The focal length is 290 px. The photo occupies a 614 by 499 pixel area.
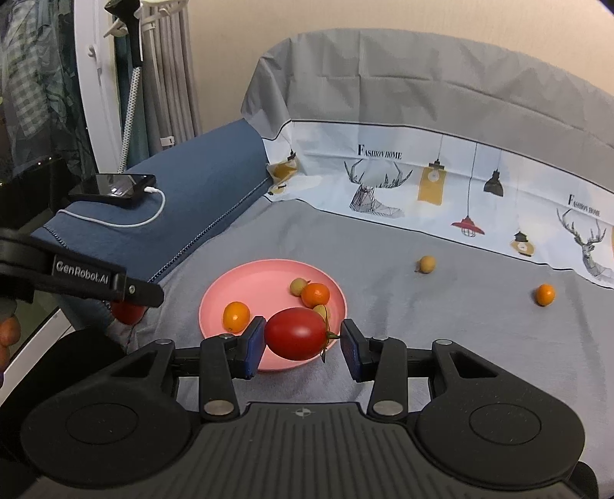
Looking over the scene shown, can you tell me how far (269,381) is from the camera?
0.308 m

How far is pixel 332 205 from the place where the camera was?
627 millimetres

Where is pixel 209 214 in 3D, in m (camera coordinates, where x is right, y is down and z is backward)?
(-0.175, -0.079, -0.510)

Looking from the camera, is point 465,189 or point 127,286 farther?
point 465,189

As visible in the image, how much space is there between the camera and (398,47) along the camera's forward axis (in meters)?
0.528

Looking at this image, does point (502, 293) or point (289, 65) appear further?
point (289, 65)

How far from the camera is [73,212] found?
1.048 ft

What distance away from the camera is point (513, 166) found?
1.783 ft

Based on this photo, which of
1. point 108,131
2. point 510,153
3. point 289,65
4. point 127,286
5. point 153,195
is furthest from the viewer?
point 108,131

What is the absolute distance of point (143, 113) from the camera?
0.737 meters

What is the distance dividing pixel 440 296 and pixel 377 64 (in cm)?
54.6

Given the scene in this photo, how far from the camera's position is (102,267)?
11.6 cm

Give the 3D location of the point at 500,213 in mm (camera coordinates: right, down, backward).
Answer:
(463, -102, -558)

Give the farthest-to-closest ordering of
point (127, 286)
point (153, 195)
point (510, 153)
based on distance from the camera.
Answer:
point (510, 153)
point (153, 195)
point (127, 286)

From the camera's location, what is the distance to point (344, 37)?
566mm

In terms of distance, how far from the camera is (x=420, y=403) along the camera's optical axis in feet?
0.865

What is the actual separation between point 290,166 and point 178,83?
0.615m

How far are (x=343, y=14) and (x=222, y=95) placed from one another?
0.543 metres

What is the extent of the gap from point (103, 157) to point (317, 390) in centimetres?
115.4

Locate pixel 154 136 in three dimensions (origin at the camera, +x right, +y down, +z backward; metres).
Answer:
(-0.495, -0.397, -0.797)

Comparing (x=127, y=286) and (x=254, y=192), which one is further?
(x=254, y=192)

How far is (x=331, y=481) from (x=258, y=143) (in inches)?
27.15

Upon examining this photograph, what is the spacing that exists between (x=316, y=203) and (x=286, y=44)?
0.454 meters
